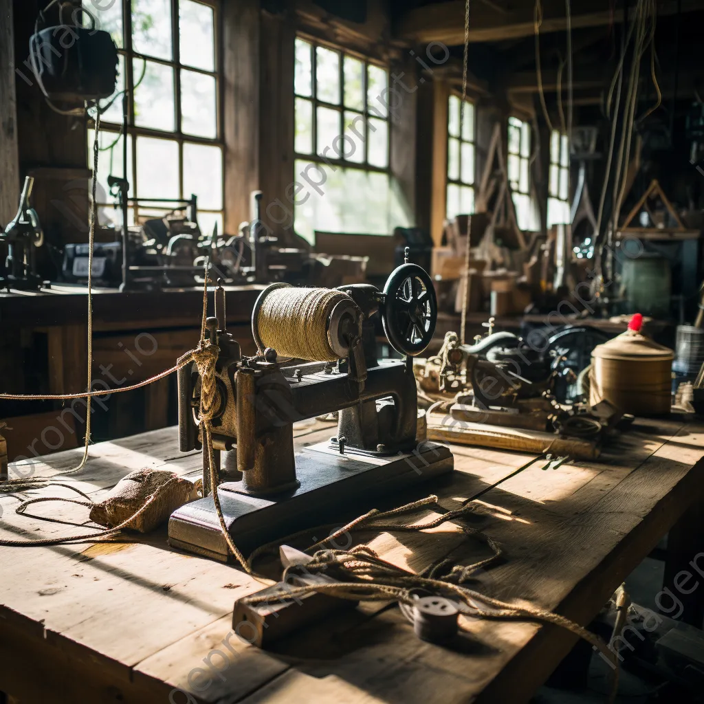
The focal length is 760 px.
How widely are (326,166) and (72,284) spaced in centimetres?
352

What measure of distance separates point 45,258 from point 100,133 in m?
1.04

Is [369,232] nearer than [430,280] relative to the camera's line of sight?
No

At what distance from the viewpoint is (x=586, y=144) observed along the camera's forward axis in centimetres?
859

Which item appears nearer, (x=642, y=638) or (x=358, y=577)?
(x=358, y=577)

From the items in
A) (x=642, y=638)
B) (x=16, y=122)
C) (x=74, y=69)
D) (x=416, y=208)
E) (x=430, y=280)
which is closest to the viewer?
(x=430, y=280)

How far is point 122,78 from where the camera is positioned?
523 centimetres

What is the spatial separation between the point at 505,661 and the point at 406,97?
319 inches

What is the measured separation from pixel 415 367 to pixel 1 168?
2820 mm

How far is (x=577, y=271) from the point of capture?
7516 millimetres

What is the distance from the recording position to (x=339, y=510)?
6.31 ft

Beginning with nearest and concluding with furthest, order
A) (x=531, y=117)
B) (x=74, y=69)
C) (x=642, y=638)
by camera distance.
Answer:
(x=642, y=638) → (x=74, y=69) → (x=531, y=117)

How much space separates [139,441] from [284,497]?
98cm

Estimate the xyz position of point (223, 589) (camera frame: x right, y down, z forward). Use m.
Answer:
(-0.26, 0.47, 1.51)

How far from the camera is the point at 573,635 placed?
4.81ft

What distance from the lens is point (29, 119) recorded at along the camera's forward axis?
452cm

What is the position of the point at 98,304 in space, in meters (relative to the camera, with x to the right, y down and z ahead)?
(-1.33, -0.25, 4.01)

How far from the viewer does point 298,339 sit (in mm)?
1957

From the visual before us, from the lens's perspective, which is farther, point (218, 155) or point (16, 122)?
point (218, 155)

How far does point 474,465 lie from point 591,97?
1135cm

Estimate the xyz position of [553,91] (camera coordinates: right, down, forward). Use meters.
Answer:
(2.96, -3.82, 11.17)

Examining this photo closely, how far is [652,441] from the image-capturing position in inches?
108

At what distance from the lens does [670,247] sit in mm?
7715
